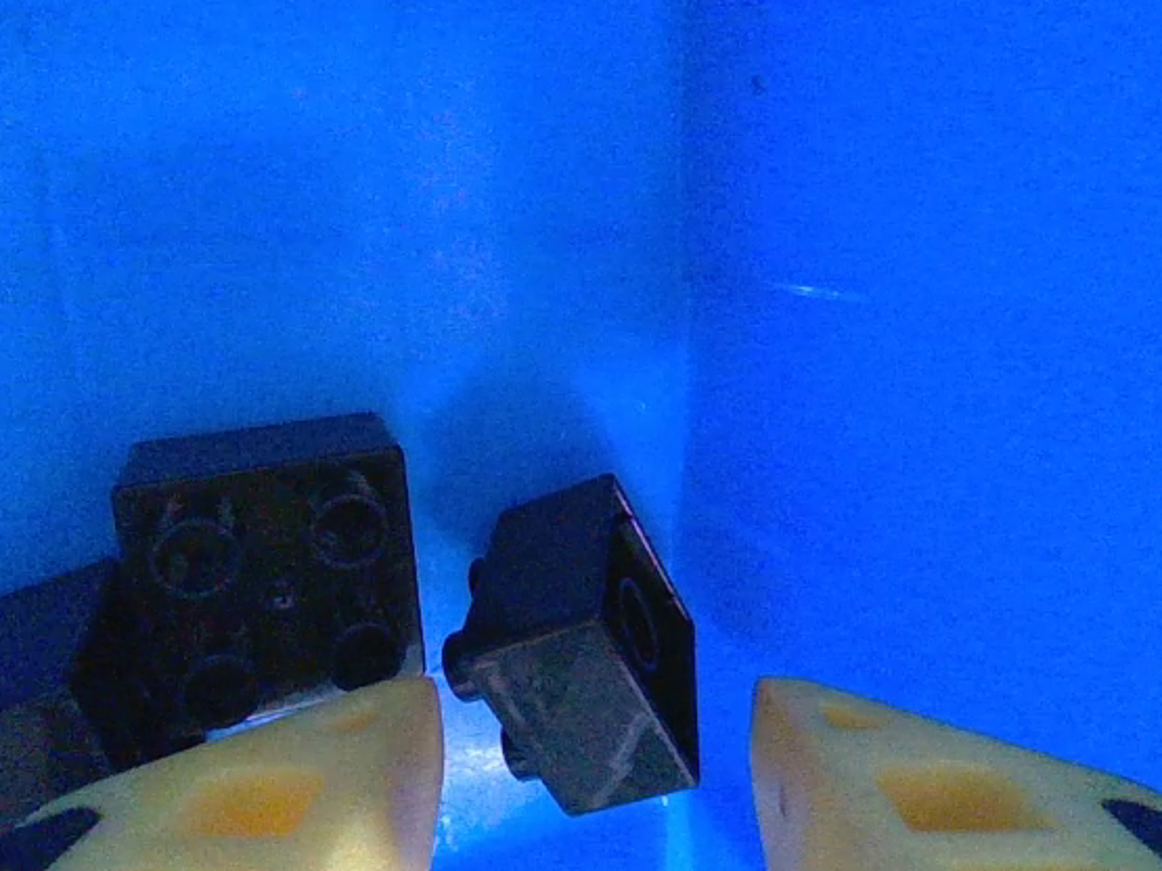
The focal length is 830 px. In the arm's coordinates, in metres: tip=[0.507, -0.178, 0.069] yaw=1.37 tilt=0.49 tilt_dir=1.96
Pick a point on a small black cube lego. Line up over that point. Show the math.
Small black cube lego: pixel (576, 643)
Spot straight below the gripper: (577, 699)
Offset right in the image: about -0.001 m
Offset up in the image: about 0.008 m
Image right, in the arm's axes = (cos(yaw), sin(yaw)) = (cos(1.37), sin(1.37)) = (0.199, 0.980)
Image up, in the arm's axes = (-sin(yaw), cos(yaw)) = (-0.980, 0.199)
Move = offset right * image right + offset up * image up = -0.001 * (0.199, 0.980) + 0.008 * (-0.980, 0.199) = (-0.008, 0.001) m
Goal = tip + move = (0.507, -0.178) + (-0.008, 0.001) = (0.499, -0.177) m
Length of the move = sqrt((-0.008)^2 + 0.001^2) = 0.008 m
Lined up already (within 0.02 m)? 0.008 < 0.02, so yes
